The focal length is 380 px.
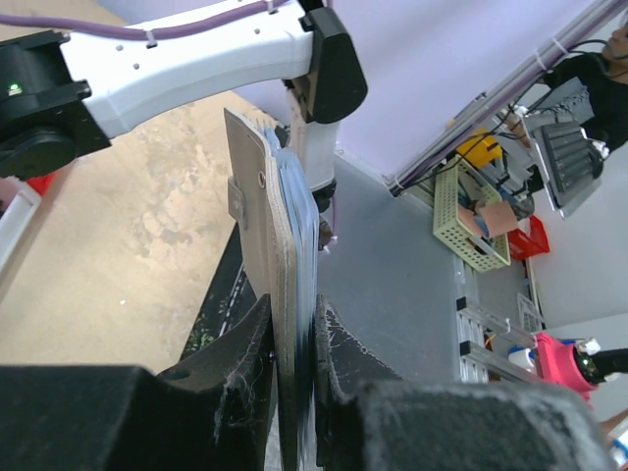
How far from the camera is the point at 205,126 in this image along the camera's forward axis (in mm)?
739

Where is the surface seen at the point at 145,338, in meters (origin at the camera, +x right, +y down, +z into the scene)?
(-0.226, 0.129, 0.494)

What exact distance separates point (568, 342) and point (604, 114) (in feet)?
3.055

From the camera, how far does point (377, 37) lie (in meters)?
0.741

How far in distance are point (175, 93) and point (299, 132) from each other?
179mm

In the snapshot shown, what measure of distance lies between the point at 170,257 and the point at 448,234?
678mm

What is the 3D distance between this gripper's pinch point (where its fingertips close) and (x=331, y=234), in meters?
0.622

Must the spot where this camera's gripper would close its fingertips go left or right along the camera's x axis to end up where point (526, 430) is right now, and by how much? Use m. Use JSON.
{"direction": "right", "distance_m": 0.025}

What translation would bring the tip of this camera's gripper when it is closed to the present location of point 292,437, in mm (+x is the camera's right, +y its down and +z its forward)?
(1, 31, -41)

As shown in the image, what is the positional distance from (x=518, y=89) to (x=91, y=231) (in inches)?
30.94

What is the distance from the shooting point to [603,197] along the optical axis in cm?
282.0

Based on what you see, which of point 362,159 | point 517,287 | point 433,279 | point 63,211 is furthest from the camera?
point 517,287

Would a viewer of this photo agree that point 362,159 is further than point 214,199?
Yes

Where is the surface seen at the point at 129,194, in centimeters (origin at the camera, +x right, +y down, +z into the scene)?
(-28.9, -6.7, 57.8)

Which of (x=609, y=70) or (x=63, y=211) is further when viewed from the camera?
(x=609, y=70)

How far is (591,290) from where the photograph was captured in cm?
260.4

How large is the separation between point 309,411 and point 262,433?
0.078 ft

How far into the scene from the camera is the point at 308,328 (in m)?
0.114

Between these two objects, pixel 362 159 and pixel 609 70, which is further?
pixel 609 70

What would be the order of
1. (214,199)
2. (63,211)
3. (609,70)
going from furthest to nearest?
1. (609,70)
2. (214,199)
3. (63,211)

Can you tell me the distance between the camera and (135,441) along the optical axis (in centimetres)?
3.5

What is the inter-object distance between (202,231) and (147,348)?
205 mm

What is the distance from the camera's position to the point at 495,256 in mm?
968

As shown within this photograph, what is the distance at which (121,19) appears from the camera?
76.2 cm

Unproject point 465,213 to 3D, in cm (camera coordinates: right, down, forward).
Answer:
(37.7, -6.5, 97.8)

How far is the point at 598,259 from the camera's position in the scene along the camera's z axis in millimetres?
2657

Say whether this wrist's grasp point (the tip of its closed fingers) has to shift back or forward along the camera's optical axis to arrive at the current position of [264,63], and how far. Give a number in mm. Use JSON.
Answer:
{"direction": "forward", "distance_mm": 162}
